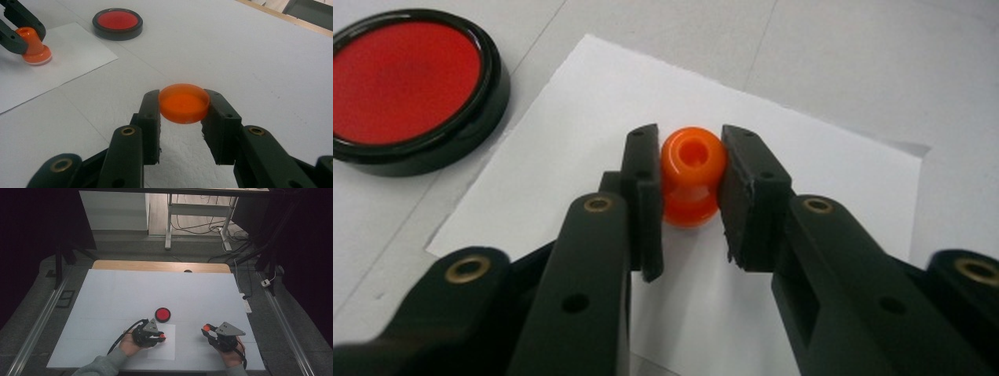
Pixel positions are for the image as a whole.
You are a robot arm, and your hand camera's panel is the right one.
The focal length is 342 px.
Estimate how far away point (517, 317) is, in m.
0.063
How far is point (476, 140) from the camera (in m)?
0.124
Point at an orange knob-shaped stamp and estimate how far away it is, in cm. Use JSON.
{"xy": [693, 177], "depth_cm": 10.0}
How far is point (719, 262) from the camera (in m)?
0.113
